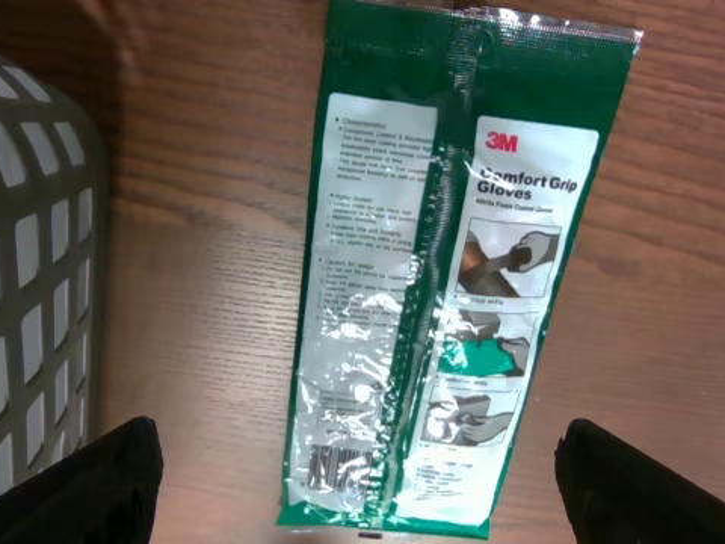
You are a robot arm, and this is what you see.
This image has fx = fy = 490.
### Say which is nearer to the lens: the spot at pixel (617, 398) or the spot at pixel (231, 50).
The spot at pixel (231, 50).

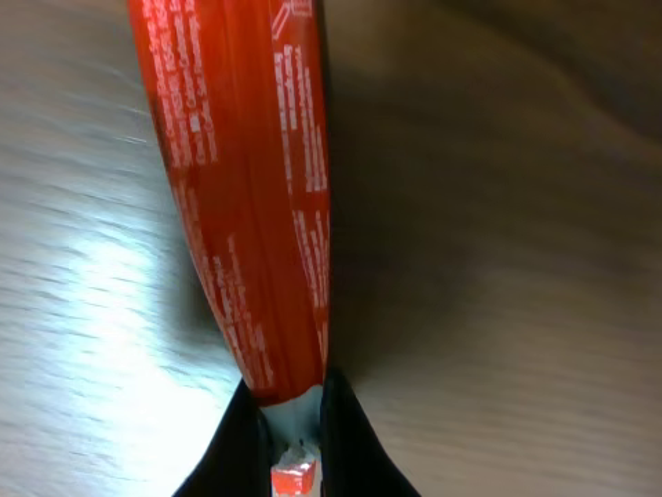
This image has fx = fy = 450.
### Say which is nearer to the lens: the spot at pixel (116, 471) or the spot at pixel (191, 119).
The spot at pixel (191, 119).

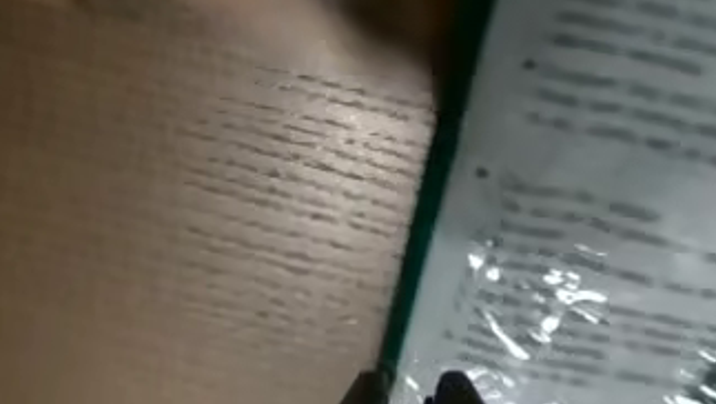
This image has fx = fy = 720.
### Say which is nearer to the lens: the spot at pixel (320, 143) or the spot at pixel (377, 354).
The spot at pixel (320, 143).

